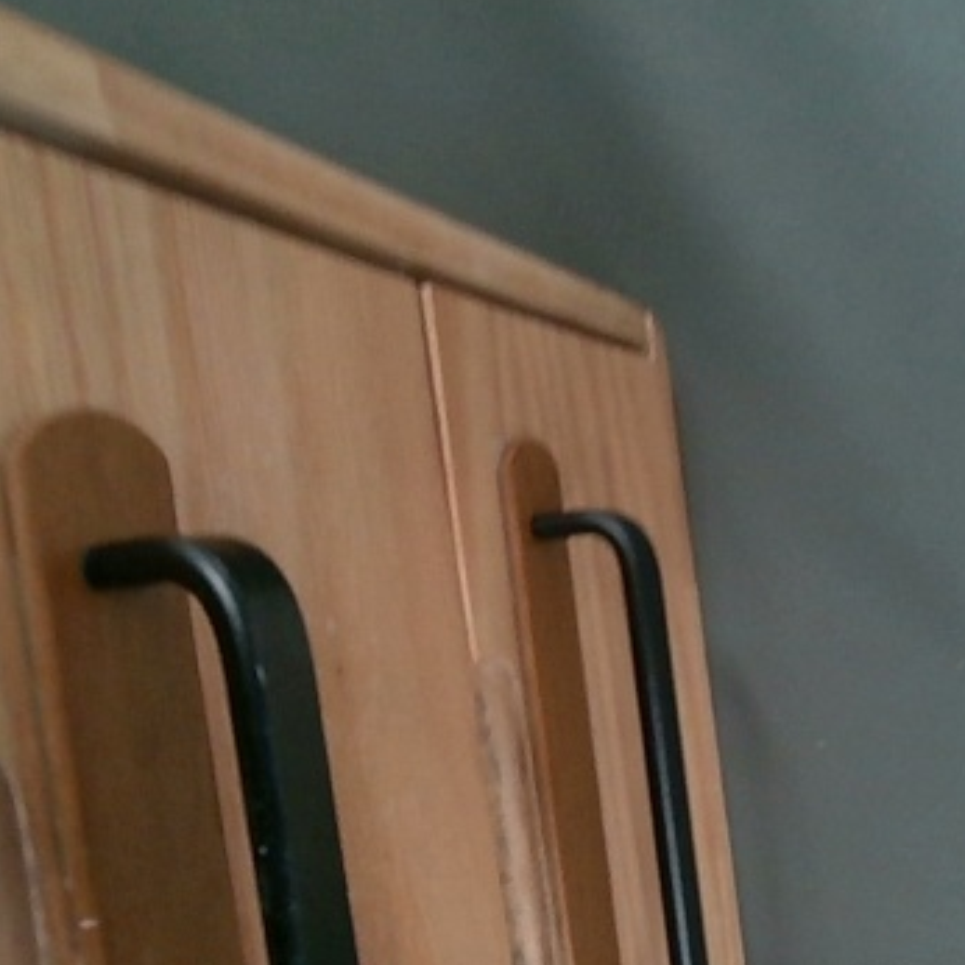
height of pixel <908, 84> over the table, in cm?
0.0

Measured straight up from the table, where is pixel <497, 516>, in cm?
14.5

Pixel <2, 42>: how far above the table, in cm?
27.4

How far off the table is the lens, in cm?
38.7

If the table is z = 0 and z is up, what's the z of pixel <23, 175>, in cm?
27.3

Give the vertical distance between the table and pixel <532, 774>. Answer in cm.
14.4

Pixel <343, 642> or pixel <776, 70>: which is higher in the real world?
pixel <343, 642>

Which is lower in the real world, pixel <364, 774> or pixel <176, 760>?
pixel <364, 774>

